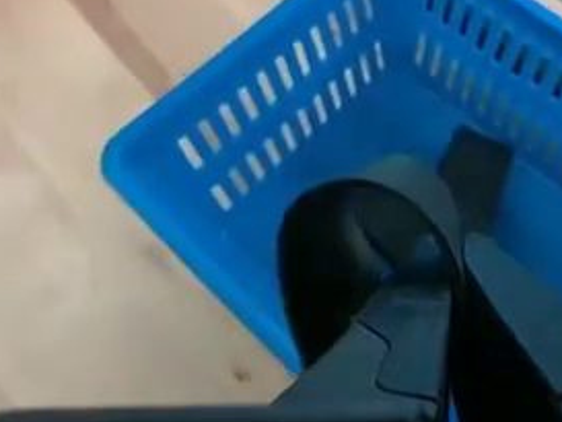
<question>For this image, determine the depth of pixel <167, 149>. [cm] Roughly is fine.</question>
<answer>18 centimeters</answer>
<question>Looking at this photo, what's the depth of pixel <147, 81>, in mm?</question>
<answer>249 millimeters</answer>
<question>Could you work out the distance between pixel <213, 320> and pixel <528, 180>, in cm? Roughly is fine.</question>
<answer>11 centimeters</answer>
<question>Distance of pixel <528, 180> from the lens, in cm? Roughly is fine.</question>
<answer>21 centimeters</answer>
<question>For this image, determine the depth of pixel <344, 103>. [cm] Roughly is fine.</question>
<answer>22 centimeters</answer>
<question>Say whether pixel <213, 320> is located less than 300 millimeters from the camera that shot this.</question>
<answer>yes</answer>
